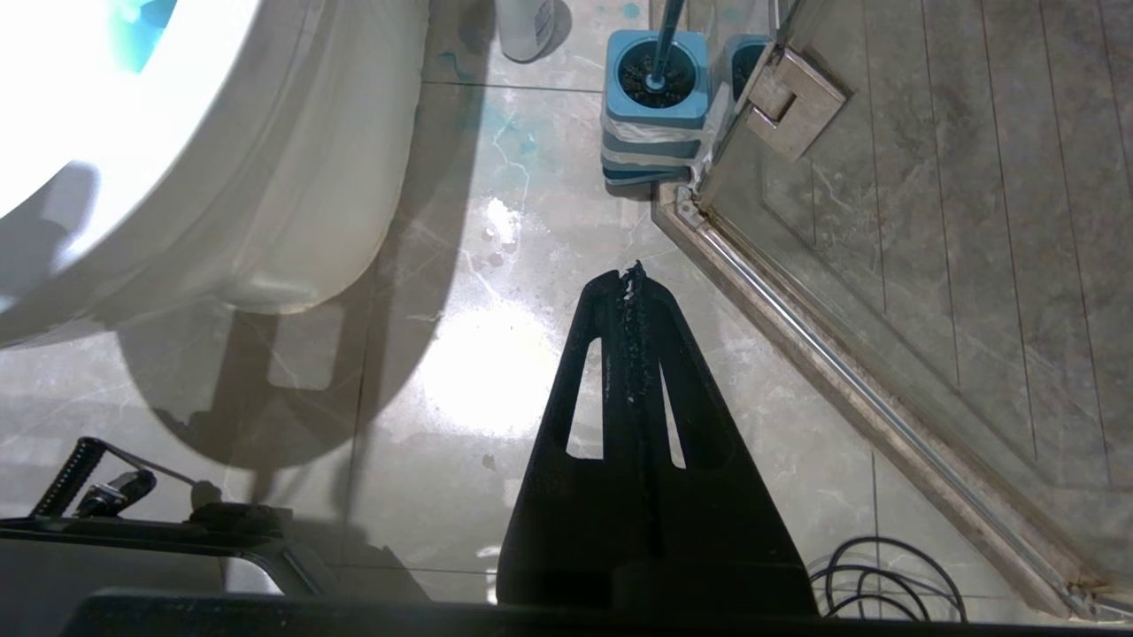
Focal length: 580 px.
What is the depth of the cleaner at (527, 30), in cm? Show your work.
Real size ≈ 7.4 cm
Opposite edges: (497, 30), (553, 30)
Size in pixels = 553 − 497 = 56 px
Distance = focal length × real size / size in pixels = 580 × 7.4 / 56 = 76.6 cm
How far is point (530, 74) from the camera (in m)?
0.761
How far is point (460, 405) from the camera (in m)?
0.664
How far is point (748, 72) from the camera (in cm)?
46.1
